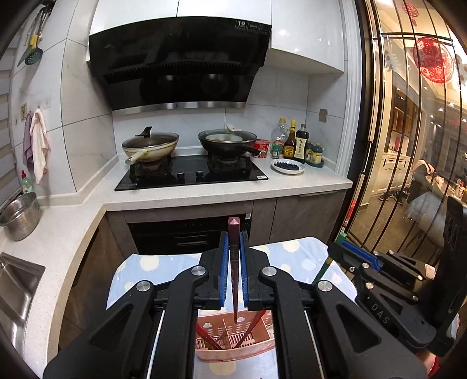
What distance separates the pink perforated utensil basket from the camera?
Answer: 24.2cm
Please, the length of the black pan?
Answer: 27.6cm
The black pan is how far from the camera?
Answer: 85.4cm
